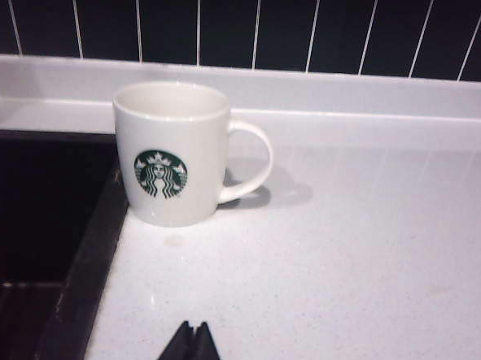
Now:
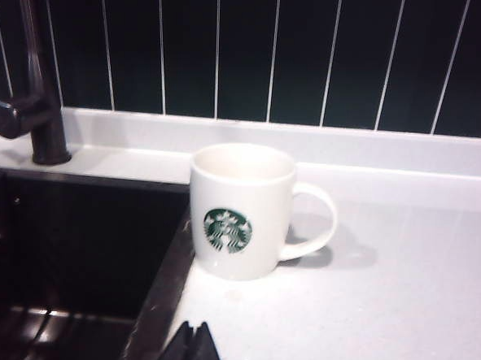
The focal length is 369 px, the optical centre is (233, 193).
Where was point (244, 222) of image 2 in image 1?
[178, 163]
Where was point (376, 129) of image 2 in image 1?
[307, 71]
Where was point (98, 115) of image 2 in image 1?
[3, 61]
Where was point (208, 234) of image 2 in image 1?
[141, 179]
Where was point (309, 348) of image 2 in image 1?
[252, 282]
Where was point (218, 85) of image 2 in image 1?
[141, 24]
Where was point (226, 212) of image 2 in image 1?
[158, 154]
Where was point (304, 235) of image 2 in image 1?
[241, 178]
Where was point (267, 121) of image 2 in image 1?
[197, 64]
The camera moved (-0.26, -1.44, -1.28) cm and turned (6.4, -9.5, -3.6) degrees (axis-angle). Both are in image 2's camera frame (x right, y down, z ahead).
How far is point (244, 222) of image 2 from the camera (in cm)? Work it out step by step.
Same point in image 1: (178, 163)
Lens distortion: small
Corrected for the turn = (178, 163) rotated by (-6.4, 9.5, 3.6) degrees = (240, 203)
Shift in y = 203 - 222 = -19 px
Pixels from centre = 203 - 193 = 10 px
Depth = (focal length × move down - pixels from centre × move ahead) / shift = (369 × (-1.44) - 10 × (-1.28)) / (-19) = (-531.36 - (-12.8)) / (-19) = -518.56 / (-19) = 27.3 cm
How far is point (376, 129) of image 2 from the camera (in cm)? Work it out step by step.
Same point in image 1: (307, 71)
Lens distortion: small
Corrected for the turn = (307, 71) rotated by (-6.4, 9.5, 3.6) degrees = (377, 117)
Shift in y = 117 - 129 = -12 px
Pixels from centre = 117 - 193 = -76 px
Depth = (focal length × move down - pixels from centre × move ahead) / shift = (369 × (-1.44) - (-76) × (-1.28)) / (-12) = (-531.36 - 97.28) / (-12) = -628.64 / (-12) = 52.4 cm
